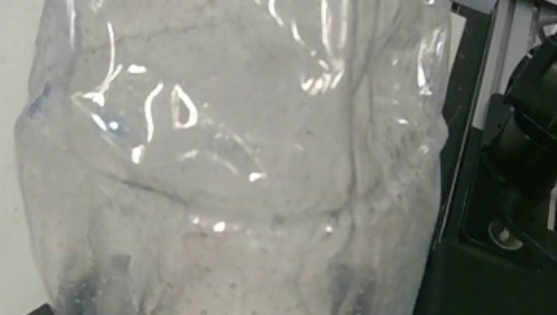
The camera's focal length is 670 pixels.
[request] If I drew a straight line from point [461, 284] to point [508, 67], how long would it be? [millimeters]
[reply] 304 mm
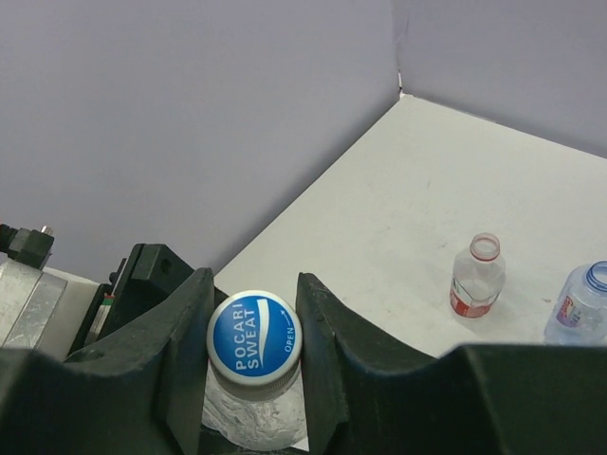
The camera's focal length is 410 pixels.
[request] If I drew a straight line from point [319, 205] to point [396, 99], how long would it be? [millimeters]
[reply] 332 mm
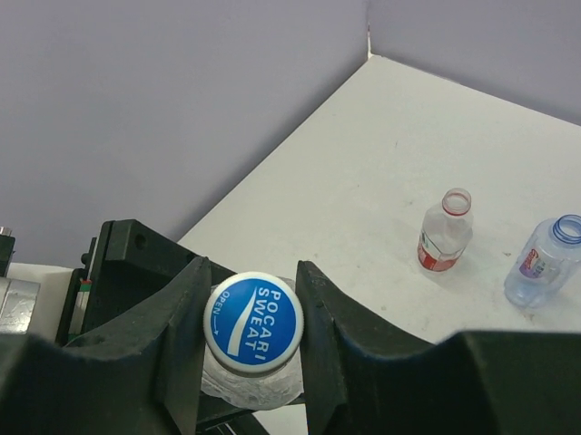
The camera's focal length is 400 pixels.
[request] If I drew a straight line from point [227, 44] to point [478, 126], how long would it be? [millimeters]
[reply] 470 mm
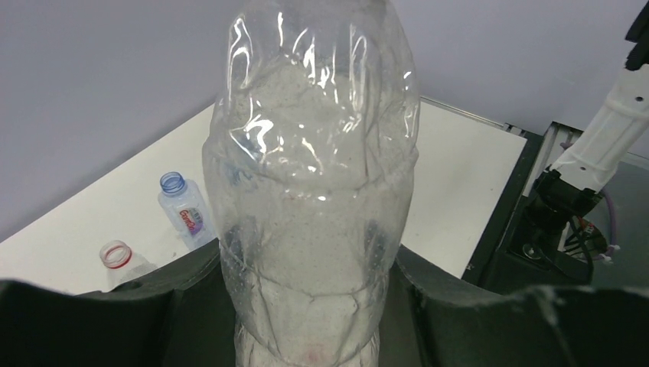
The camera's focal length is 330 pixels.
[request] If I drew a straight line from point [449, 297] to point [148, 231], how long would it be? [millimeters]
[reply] 645 mm
